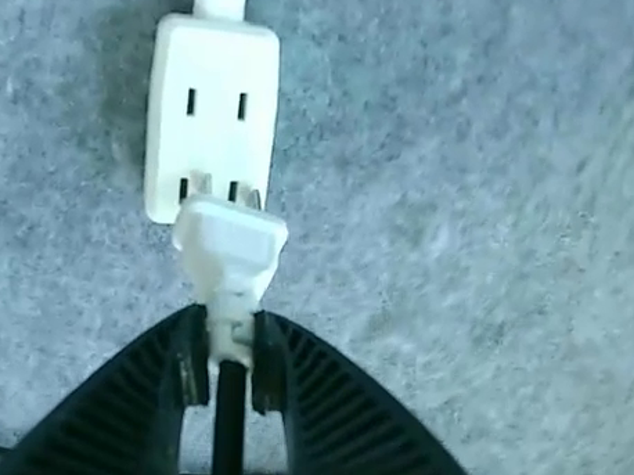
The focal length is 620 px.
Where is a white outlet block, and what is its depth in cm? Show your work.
Pixel: (212, 133)
Endpoints: (149, 102), (276, 111)
Apparent size = sqrt((276 - 149)^2 + (111 - 102)^2) = 127 px
True size: about 3.5 cm
Distance = focal length * true size / apparent size = 620 * 3.5 / 127 = 17.1 cm
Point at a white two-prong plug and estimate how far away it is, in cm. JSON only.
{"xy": [227, 252], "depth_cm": 12.8}
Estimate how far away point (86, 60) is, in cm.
17.3
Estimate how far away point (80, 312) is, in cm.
19.6
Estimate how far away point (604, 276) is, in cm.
23.3
